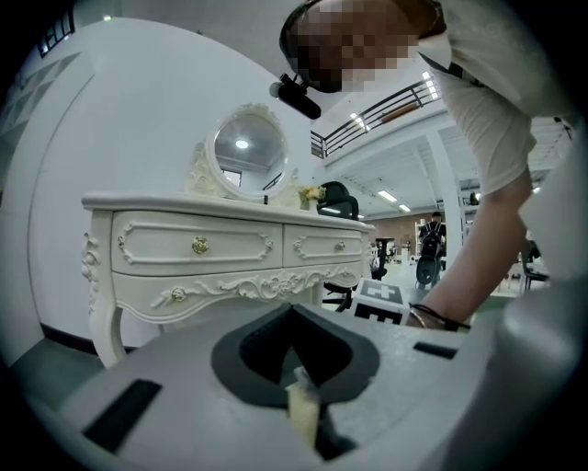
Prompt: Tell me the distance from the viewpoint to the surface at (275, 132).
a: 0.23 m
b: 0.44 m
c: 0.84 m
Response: c

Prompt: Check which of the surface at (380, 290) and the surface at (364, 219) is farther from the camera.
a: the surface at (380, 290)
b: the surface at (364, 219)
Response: b

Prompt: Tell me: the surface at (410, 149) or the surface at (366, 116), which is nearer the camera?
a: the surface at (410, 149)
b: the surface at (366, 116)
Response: a

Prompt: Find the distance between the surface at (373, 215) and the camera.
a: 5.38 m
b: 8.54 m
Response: a

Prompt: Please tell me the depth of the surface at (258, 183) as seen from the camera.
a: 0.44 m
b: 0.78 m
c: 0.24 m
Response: b

